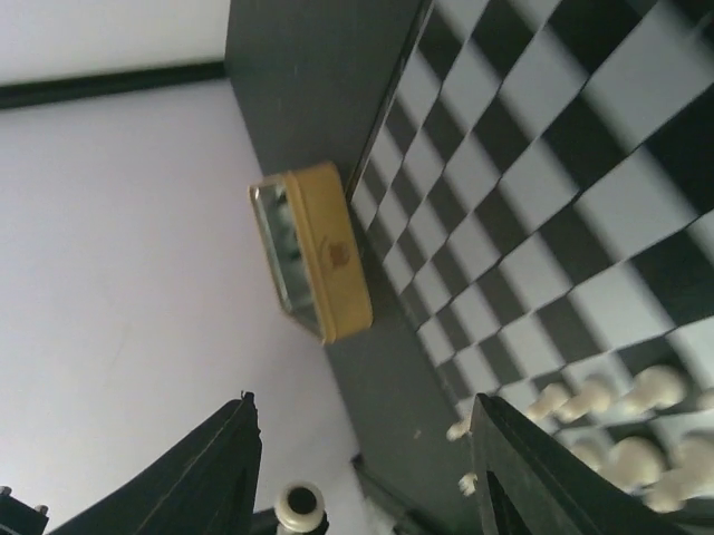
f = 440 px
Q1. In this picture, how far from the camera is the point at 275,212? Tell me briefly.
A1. The camera is 603 mm from the point at 275,212.

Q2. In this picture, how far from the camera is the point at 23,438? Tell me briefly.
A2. The camera is 605 mm from the point at 23,438.

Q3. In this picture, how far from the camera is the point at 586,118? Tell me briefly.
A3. The camera is 171 mm from the point at 586,118.

